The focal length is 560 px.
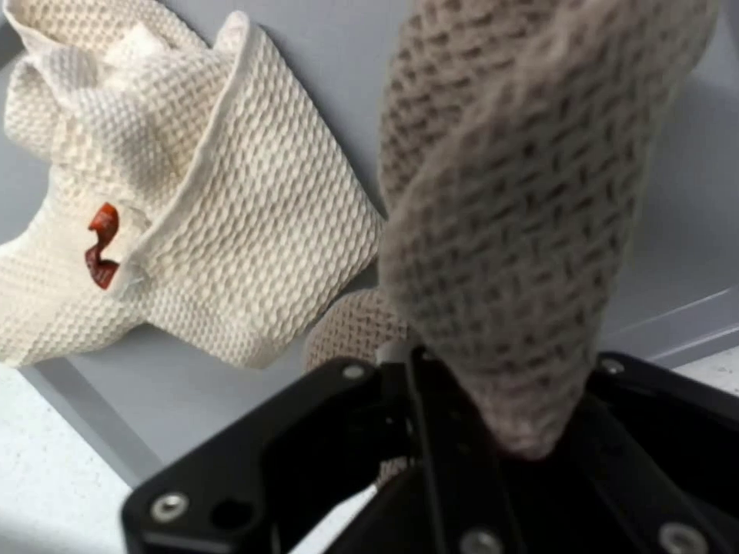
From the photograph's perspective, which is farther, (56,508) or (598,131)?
(56,508)

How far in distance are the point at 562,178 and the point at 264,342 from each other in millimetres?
162

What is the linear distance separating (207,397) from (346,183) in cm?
17.6

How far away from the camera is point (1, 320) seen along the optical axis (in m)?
0.261

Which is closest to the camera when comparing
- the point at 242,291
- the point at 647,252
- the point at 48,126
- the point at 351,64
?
the point at 48,126

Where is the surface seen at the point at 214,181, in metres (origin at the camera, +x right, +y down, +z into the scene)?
(-0.058, -0.036, 0.208)

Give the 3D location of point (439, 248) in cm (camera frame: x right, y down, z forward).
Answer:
(1.2, -0.5, 9.7)

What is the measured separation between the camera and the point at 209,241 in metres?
0.214

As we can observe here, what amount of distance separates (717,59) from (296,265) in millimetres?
190

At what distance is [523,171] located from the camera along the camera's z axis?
3.56 inches

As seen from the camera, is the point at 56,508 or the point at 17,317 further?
the point at 56,508

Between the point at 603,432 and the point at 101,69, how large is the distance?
0.629 feet

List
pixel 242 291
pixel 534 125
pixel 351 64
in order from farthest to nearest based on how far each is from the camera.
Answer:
pixel 351 64, pixel 242 291, pixel 534 125

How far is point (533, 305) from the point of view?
99 mm

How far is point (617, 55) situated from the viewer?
86 millimetres

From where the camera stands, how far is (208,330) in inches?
8.61

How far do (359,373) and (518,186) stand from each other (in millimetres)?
51

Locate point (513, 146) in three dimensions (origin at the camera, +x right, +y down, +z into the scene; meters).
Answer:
(0.022, -0.020, 0.089)

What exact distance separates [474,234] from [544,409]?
0.033m

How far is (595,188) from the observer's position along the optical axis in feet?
0.306

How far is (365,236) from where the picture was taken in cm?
24.3

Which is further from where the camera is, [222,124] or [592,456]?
[222,124]

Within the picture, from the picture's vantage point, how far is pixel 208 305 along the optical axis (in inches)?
8.60
